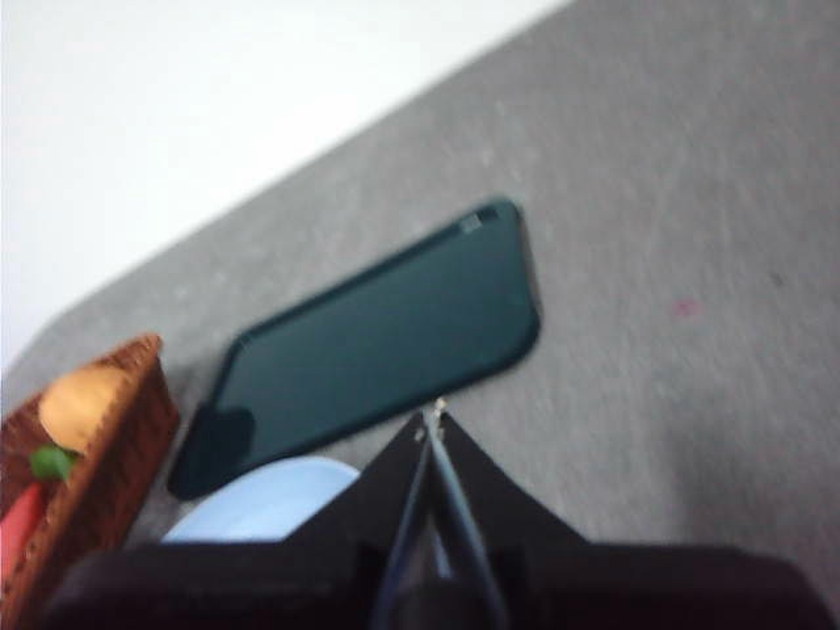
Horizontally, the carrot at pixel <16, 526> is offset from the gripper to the left.
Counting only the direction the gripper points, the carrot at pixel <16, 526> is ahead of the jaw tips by 20 cm.
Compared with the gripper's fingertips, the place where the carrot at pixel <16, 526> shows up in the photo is lower.
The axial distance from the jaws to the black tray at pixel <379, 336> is 23 cm.
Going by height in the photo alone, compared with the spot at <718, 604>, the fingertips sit higher.
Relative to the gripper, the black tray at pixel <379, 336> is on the left.
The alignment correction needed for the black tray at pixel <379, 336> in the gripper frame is 3 cm left and 7 cm down.
